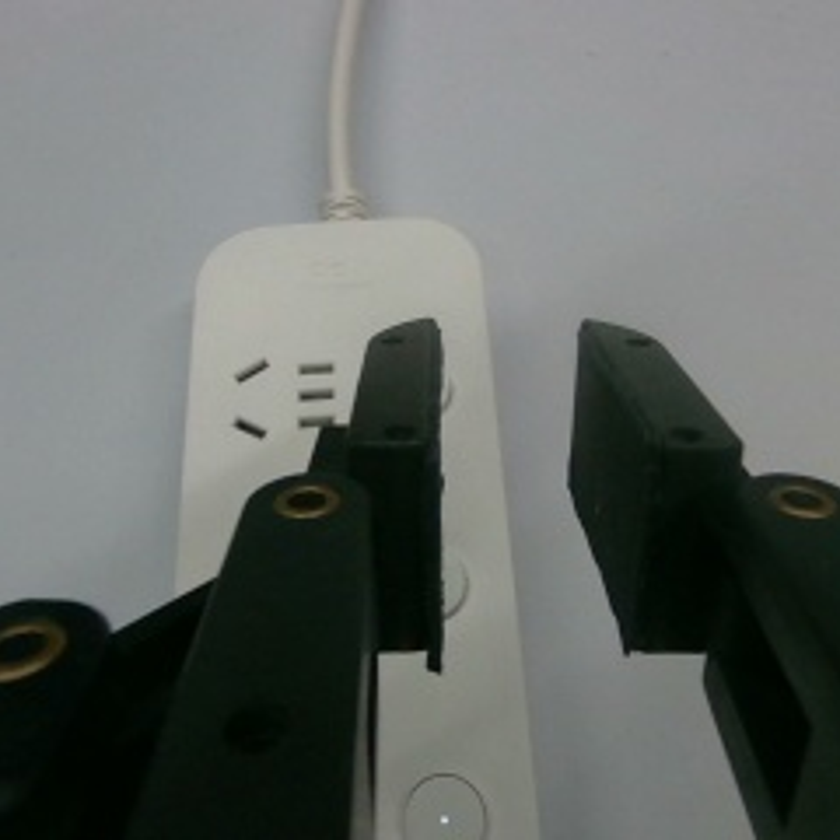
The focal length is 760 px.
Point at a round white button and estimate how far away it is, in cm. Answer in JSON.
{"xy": [446, 806], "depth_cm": 13.4}
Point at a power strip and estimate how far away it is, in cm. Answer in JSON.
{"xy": [309, 288], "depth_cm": 17.7}
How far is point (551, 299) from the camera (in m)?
0.22
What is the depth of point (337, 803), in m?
0.05
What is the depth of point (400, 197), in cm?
23.1
